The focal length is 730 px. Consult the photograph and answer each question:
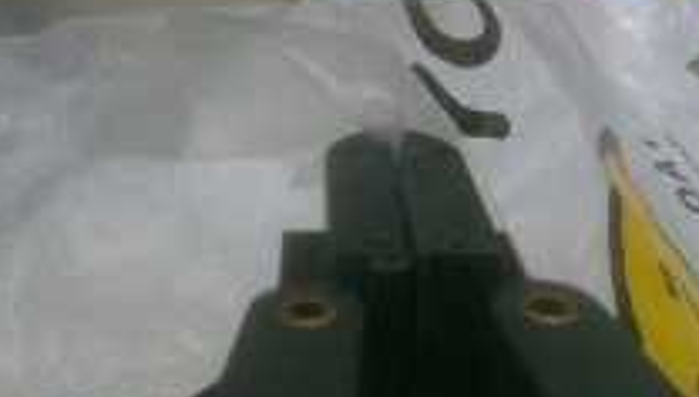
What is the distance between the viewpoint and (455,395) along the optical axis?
8.2cm

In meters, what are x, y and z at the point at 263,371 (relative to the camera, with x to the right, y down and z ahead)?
(-0.007, 0.014, 0.062)

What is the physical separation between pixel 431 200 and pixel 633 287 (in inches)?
7.54

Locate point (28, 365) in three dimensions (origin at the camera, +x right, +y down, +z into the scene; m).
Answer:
(-0.109, 0.056, 0.249)

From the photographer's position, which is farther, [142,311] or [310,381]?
[142,311]

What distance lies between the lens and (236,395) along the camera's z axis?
5.9 centimetres

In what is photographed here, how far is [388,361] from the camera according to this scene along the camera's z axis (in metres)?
0.082

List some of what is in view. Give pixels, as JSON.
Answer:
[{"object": "crinkly clear plastic bag", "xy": [115, 176]}]

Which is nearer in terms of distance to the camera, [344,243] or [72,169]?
[344,243]

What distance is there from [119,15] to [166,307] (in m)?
0.136

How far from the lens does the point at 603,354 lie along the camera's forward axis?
6.5 centimetres

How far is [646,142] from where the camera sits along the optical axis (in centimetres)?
30.2

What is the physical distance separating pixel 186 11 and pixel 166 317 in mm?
134

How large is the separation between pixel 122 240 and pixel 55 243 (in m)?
0.025

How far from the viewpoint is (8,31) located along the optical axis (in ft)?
1.203

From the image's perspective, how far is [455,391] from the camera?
8.2 cm

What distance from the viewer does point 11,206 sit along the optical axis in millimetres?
288
